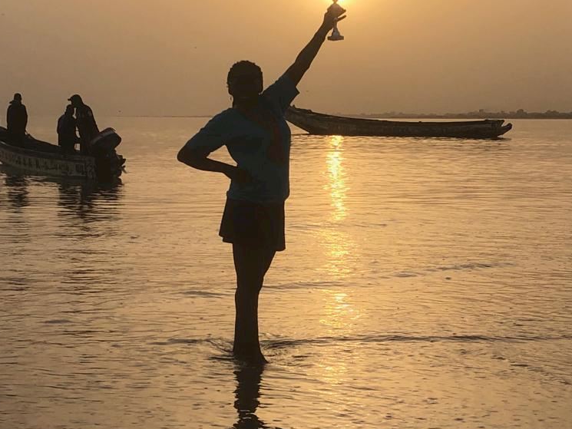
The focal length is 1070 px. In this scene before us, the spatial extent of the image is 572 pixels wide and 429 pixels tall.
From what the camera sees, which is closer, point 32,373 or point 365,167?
point 32,373

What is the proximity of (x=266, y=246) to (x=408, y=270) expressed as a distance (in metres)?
4.37

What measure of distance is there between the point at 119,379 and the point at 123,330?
142cm

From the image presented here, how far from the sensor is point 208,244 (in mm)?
12577

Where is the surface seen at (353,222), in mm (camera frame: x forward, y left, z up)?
(15634, -985, -112)

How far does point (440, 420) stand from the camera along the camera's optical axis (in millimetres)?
4972

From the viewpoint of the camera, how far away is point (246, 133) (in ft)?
19.6

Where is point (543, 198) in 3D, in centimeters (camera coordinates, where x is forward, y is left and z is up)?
(2139, -511, 32)

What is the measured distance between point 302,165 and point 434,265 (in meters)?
29.2

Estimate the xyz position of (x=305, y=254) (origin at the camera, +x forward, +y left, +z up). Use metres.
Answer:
(11.58, -0.22, -0.43)

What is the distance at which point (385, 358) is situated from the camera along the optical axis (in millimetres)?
6301

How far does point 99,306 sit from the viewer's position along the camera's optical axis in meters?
8.11

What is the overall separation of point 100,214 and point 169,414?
12067mm

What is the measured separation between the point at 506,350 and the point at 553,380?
2.59 ft

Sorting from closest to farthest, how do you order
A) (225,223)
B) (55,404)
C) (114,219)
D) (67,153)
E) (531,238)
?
(55,404) < (225,223) < (531,238) < (114,219) < (67,153)

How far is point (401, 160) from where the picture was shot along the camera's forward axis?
141ft

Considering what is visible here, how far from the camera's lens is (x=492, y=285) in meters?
9.34

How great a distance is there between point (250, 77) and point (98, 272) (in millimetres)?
4383

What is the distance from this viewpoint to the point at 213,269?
33.7 feet

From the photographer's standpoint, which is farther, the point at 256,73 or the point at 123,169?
the point at 123,169

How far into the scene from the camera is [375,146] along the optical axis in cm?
6746

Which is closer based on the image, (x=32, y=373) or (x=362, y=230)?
(x=32, y=373)

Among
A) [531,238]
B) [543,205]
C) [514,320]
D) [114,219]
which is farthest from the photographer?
[543,205]
